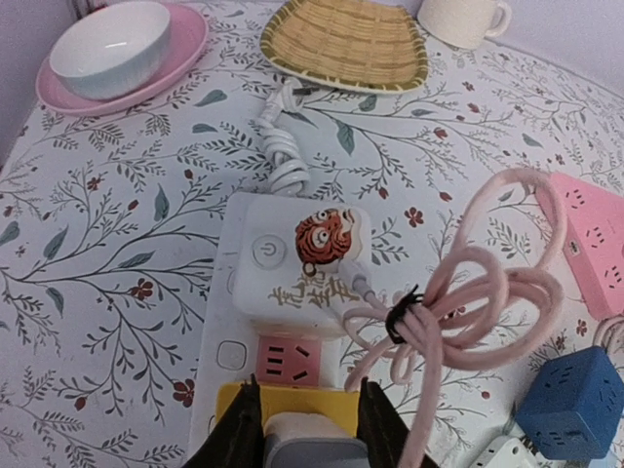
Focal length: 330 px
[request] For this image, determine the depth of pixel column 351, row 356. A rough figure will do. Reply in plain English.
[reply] It's about 0.20 meters away.
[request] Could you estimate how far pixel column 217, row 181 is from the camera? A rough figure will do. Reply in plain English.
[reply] I'd estimate 0.25 meters.
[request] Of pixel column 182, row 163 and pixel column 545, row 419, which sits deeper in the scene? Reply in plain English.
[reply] Pixel column 182, row 163 is deeper.
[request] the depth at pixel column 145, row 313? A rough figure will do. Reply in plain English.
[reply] Depth: 0.20 meters.
